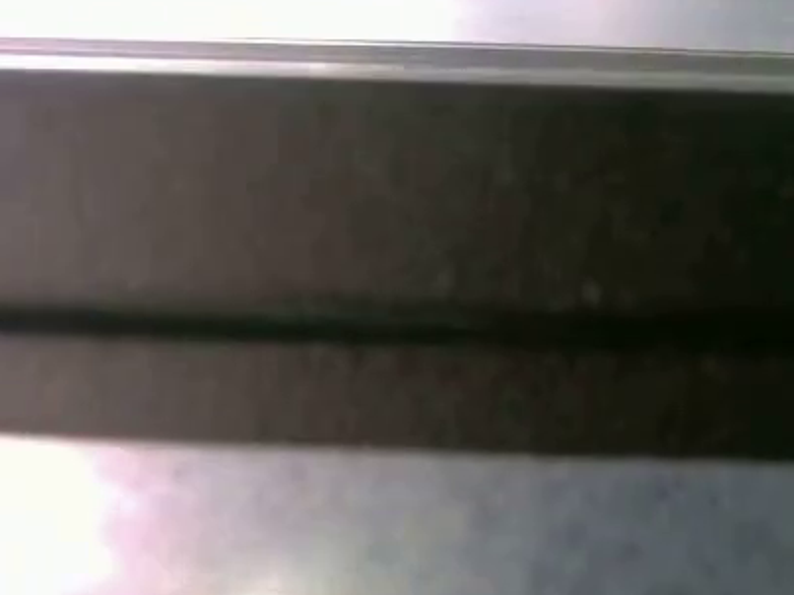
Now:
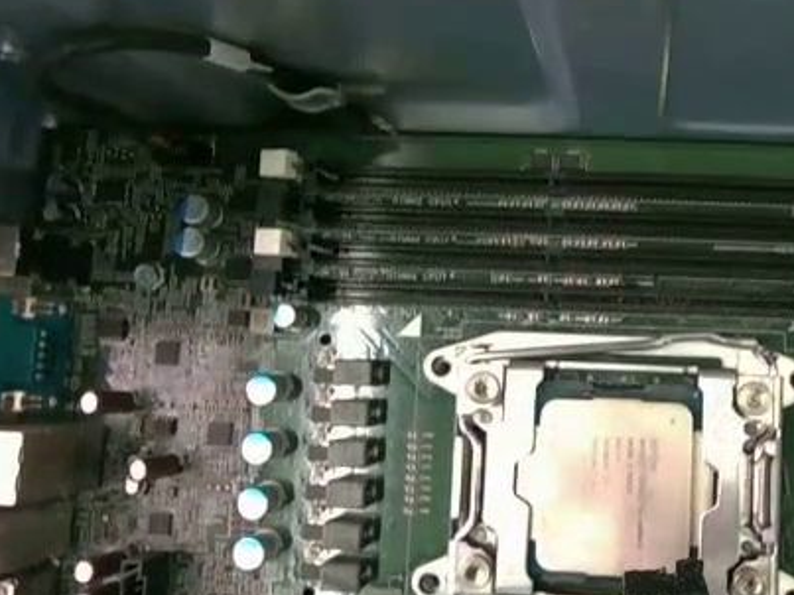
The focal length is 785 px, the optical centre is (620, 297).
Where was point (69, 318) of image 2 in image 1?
out of view
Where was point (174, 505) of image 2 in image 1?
out of view
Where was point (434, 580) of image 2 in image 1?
out of view
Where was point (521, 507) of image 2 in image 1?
out of view
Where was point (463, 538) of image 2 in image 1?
out of view
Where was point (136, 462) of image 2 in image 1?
out of view
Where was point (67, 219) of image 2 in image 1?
out of view
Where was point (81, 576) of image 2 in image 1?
out of view
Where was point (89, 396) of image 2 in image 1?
out of view
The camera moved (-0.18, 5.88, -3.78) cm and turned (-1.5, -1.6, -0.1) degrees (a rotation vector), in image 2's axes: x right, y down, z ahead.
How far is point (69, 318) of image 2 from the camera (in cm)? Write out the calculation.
In image 1: out of view, so can't triangulate
Estimated depth ≈ 20.9 cm
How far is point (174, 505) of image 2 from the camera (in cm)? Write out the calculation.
In image 1: out of view, so can't triangulate
Estimated depth ≈ 20.5 cm
